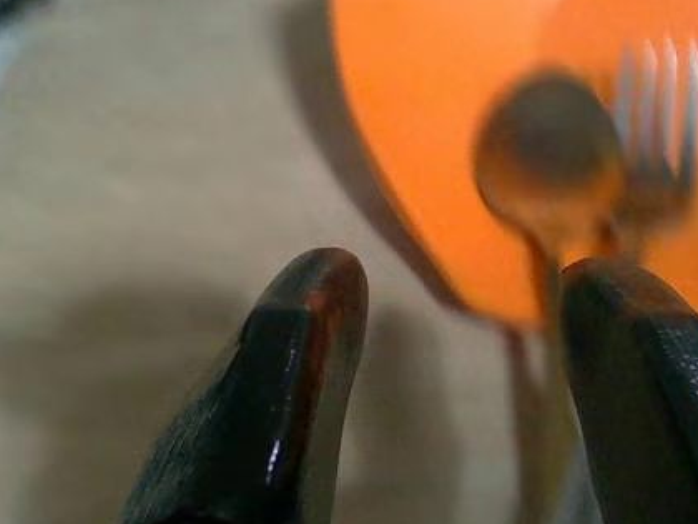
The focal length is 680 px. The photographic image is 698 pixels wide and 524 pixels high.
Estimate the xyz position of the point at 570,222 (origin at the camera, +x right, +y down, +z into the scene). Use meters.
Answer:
(0.057, -0.010, 0.170)

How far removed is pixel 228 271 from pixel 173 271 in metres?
0.018

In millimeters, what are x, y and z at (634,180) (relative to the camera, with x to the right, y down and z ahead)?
(76, -22, 175)

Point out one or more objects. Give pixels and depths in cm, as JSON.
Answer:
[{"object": "spoon", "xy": [547, 150], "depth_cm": 17.9}]

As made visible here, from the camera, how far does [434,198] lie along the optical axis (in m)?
0.179

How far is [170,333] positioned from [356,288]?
0.108m

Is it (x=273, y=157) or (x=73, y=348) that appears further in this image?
(x=273, y=157)

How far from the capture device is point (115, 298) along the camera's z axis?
20.8 cm

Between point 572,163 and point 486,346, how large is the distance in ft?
0.177

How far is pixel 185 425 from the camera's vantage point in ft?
0.225

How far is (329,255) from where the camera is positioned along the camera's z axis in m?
0.100

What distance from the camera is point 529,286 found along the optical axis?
167 millimetres

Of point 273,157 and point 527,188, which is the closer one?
point 527,188

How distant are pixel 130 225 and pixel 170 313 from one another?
0.047 meters

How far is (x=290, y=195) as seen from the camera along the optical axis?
22.6 centimetres

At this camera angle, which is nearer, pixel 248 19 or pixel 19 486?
pixel 19 486

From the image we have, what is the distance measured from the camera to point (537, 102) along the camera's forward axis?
0.192 meters

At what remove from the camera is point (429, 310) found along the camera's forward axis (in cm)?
18.1
